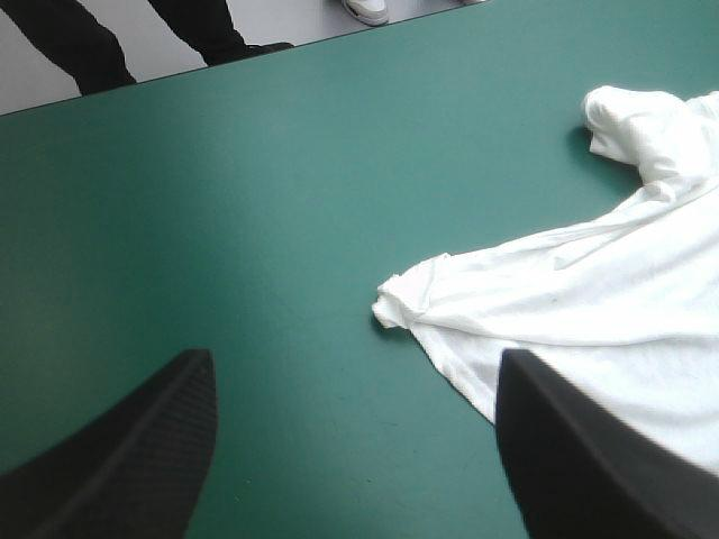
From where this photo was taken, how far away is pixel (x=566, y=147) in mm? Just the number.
555
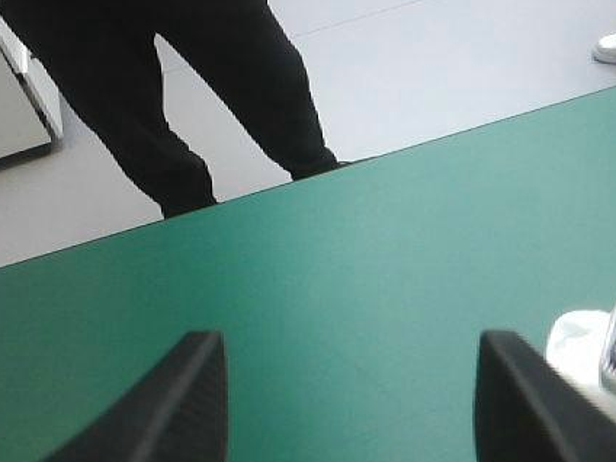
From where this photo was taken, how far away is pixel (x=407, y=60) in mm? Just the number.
2139
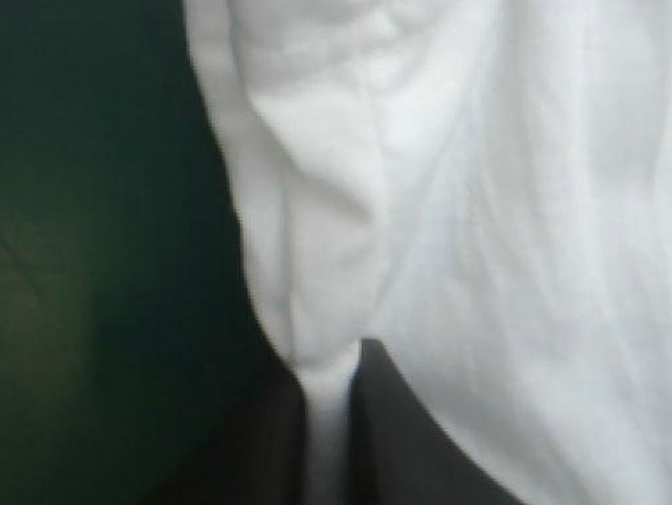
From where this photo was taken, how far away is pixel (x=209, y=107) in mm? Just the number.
115
